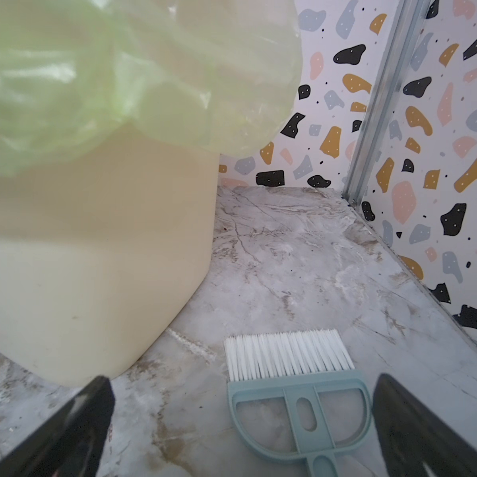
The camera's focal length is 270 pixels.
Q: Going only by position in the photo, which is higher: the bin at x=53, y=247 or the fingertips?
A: The bin at x=53, y=247
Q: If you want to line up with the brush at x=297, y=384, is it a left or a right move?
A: Right
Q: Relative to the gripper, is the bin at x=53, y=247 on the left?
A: Yes
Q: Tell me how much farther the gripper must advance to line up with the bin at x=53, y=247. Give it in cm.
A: 4.2 centimetres
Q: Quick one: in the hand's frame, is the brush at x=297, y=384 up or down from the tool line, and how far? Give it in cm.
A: Down 10.3 centimetres
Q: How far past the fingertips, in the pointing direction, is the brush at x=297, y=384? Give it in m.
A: 0.076 metres
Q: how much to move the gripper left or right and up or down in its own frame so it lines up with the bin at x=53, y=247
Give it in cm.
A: Left 8.1 centimetres and up 3.1 centimetres
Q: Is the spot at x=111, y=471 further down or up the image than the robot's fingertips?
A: Down
